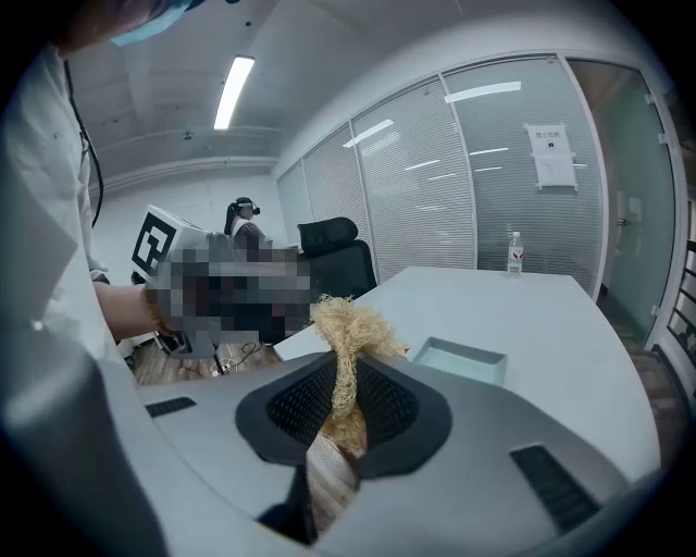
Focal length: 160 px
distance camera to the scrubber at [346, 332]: 11 cm
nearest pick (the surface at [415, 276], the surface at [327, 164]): the surface at [415, 276]
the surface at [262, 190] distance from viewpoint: 274 cm
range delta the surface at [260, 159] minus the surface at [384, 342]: 223 cm
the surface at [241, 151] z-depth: 214 cm
